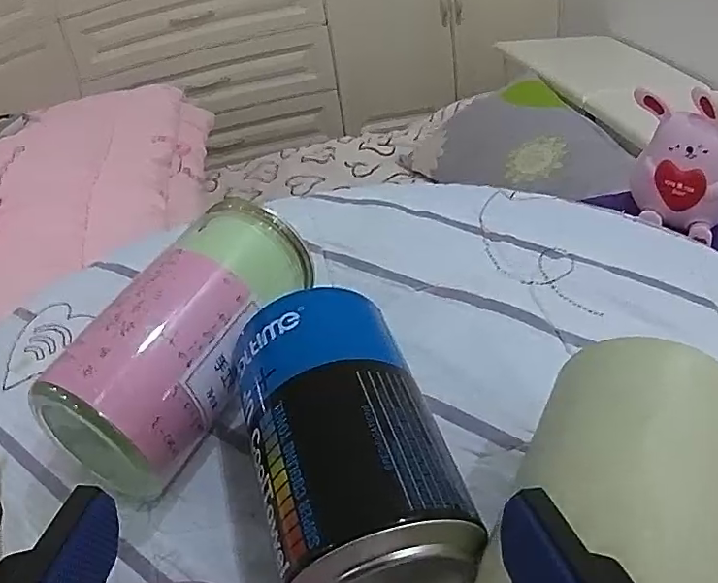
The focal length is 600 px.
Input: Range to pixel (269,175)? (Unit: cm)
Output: Maybe 140.0 cm.
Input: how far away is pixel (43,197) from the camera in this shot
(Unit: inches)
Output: Maybe 34.5 in.
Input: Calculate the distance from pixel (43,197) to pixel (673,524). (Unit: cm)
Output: 97.8 cm or so.
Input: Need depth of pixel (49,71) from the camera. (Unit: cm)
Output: About 157.3 cm.
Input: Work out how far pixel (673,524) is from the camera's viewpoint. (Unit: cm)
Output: That's 13.2 cm.
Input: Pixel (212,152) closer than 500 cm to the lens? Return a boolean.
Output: true
